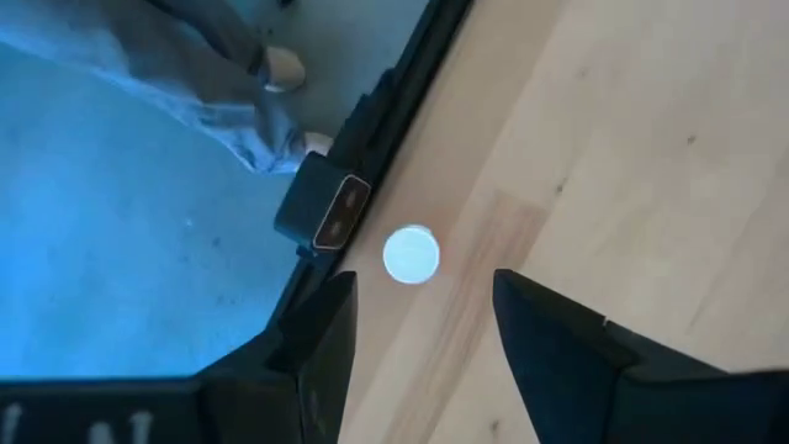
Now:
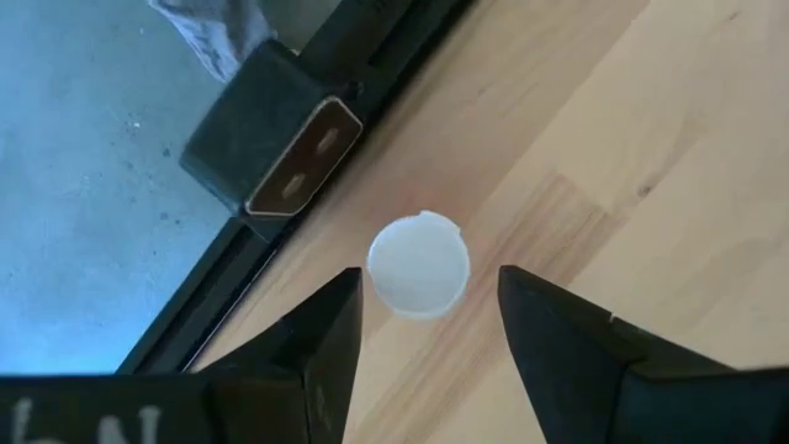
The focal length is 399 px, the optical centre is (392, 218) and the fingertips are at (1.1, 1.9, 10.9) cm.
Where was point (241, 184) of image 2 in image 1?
[308, 230]
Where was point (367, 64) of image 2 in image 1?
[366, 148]
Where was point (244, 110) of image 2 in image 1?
[304, 192]
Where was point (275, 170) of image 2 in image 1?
[325, 220]
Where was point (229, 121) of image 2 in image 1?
[297, 199]
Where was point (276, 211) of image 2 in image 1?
[330, 245]
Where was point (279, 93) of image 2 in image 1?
[320, 179]
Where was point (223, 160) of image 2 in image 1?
[298, 220]
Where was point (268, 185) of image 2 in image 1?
[323, 229]
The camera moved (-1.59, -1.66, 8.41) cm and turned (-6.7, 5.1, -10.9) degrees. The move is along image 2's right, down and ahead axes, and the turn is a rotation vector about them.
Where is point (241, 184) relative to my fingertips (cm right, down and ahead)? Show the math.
In image 1: (308, 230)
Lens distortion: small
Without the rotation = (308, 230) rotated by (6.7, -5.1, 10.9) degrees = (273, 163)
Parallax in x = 273 - 241 = 32 px
Pixels from centre = 273 - 392 = -119 px
Depth = (focal length * move right - pixels from centre * move ahead) / parallax = (399 * (-1.59) - (-119) * 8.41) / 32 = (-634.41 - (-1000.79)) / 32 = 366.38 / 32 = 11.4 cm
Right of the camera = (x - centre x) * depth / focal length = (241 - 392) * 11.4 / 399 = -4.3 cm
Down from the camera = (y - centre y) * depth / focal length = (184 - 218) * 11.4 / 399 = -1.0 cm
Offset = (right, down, depth) - fingertips = (-4.3, -1.0, 11.4) - (1.1, 1.9, 10.9) = (-5.4, -2.9, 0.5) cm
Is that point where the fingertips would close? no
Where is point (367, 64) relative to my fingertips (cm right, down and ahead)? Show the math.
In image 1: (366, 148)
Lens distortion: small
Without the rotation = (366, 148) rotated by (6.7, -5.1, 10.9) degrees = (348, 91)
Parallax in y = 91 - 64 = 27 px
Pixels from centre = 91 - 218 = -127 px
Depth = (focal length * move down - pixels from centre * move ahead) / parallax = (399 * (-1.66) - (-127) * 8.41) / 27 = (-662.34 - (-1068.07)) / 27 = 405.73 / 27 = 15.0 cm
Right of the camera = (x - centre x) * depth / focal length = (367 - 392) * 15.0 / 399 = -0.9 cm
Down from the camera = (y - centre y) * depth / focal length = (64 - 218) * 15.0 / 399 = -5.8 cm
Offset = (right, down, depth) - fingertips = (-0.9, -5.8, 15.0) - (1.1, 1.9, 10.9) = (-2.0, -7.7, 4.1) cm
Is that point where the fingertips would close? no
